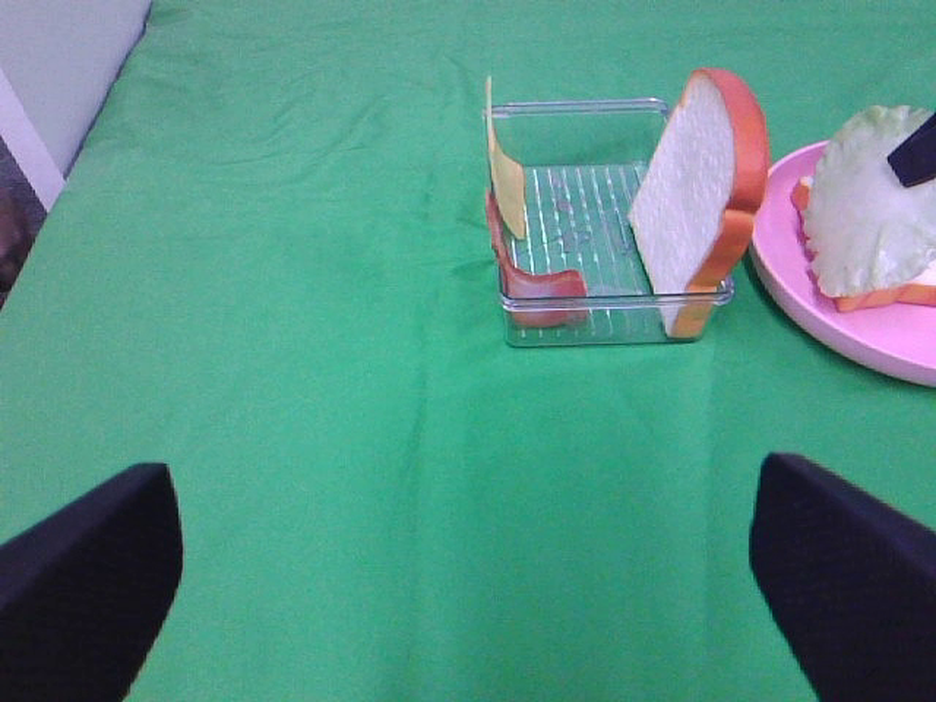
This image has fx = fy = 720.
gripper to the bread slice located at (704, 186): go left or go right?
Right.
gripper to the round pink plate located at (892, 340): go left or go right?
Right.
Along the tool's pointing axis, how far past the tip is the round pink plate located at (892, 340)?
30.3 cm.
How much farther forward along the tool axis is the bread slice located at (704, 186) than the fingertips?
29.3 cm.
